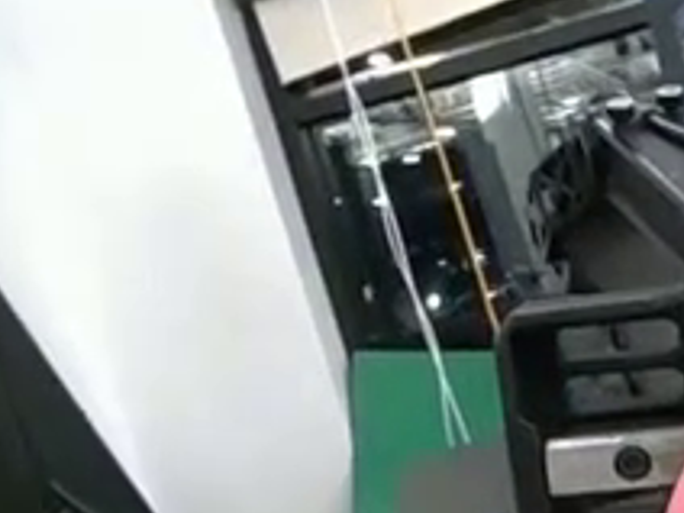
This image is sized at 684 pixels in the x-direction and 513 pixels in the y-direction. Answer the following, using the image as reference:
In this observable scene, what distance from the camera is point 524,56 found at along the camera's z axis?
3.317 meters

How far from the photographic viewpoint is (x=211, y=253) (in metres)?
3.249

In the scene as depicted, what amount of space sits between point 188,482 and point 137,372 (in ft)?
1.175

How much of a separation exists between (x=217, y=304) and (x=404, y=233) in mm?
609

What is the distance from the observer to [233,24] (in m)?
3.305

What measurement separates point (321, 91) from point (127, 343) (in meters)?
0.944

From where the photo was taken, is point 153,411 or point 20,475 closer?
point 20,475

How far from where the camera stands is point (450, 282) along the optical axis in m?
3.407

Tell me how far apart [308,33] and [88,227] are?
0.854 m

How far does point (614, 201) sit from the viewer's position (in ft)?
1.600

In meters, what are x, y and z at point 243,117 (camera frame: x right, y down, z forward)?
(-0.253, -0.386, 3.227)

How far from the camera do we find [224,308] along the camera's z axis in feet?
10.687

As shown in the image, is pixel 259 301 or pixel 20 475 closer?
pixel 20 475

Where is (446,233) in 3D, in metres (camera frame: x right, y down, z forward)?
(0.341, -0.072, 3.400)

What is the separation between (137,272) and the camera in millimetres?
3264

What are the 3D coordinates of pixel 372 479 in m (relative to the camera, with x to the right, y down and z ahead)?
(0.100, 0.707, 3.367)

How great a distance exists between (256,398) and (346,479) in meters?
0.363

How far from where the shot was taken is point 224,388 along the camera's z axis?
327.4 cm

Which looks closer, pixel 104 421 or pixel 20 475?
pixel 20 475

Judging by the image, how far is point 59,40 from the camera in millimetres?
3243

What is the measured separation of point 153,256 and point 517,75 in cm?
121.2
